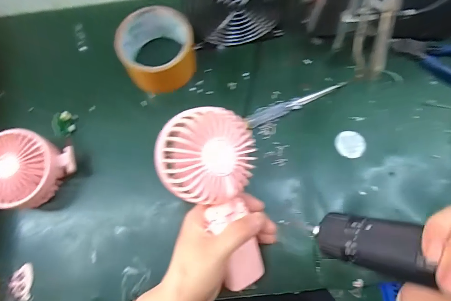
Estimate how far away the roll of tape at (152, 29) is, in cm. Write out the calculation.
Edges: (153, 5), (153, 94)
Physical span ≈ 11.3 cm
Span in the image = 94 − 5 = 89 px
Focal length ≈ 270 px
Distance from the camera = focal length × physical span ÷ span in the image = 270 × 11.3 ÷ 89 = 34.3 cm
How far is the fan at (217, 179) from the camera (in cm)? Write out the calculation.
Edges: (217, 106), (230, 290)
Physical span ≈ 17.8 cm
Span in the image = √((230 − 217)² + (290 − 106)²) = 184 px
Distance from the camera = focal length × physical span ÷ span in the image = 270 × 17.8 ÷ 184 = 26.1 cm
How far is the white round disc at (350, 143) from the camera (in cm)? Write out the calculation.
Edges: (334, 144), (366, 144)
Physical span ≈ 3.9 cm
Span in the image = 366 − 334 = 32 px
Distance from the camera = focal length × physical span ÷ span in the image = 270 × 3.9 ÷ 32 = 32.9 cm
